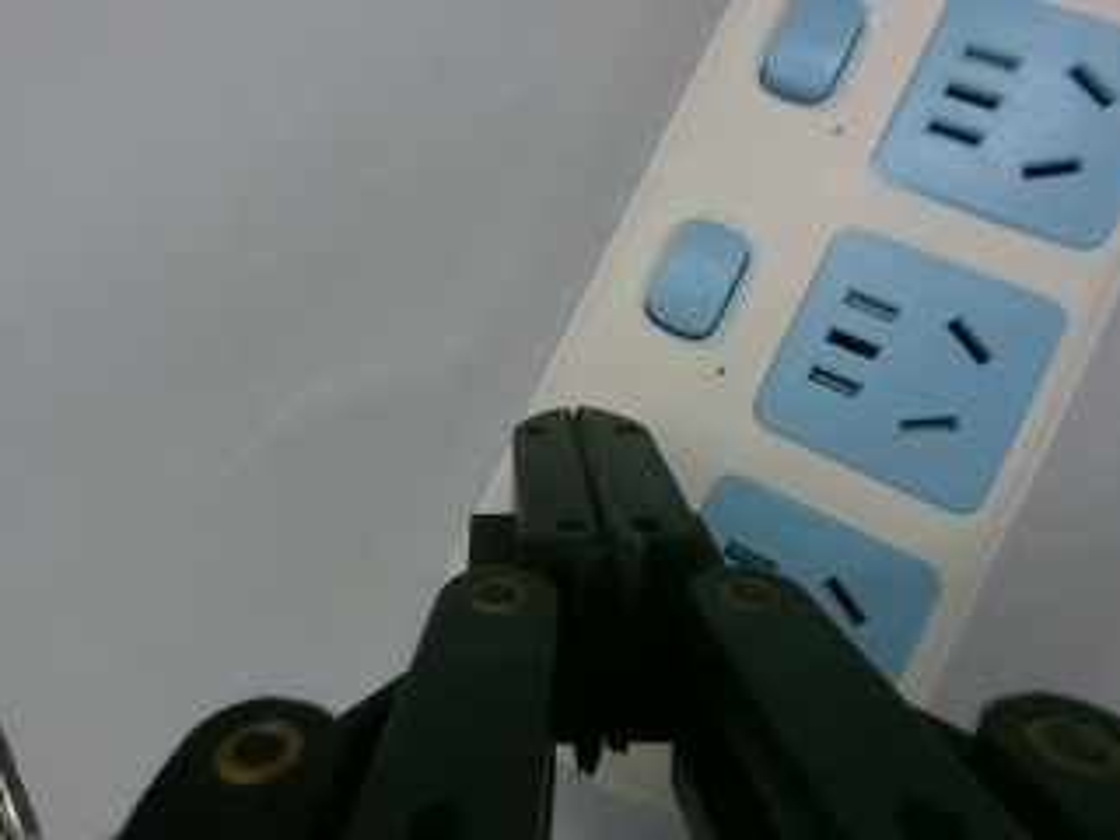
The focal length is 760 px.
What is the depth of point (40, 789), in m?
0.16
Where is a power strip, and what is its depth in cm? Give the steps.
Position in the image: (897, 334)
Edges: (662, 145), (1087, 353)
Size in the image = √((1087 − 662)² + (353 − 145)²) = 473 px
Physical size ≈ 6.9 cm
Distance = focal length × physical size / size in the image = 760 × 6.9 / 473 = 11.1 cm
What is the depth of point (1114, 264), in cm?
10.7
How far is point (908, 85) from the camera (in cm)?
11.6
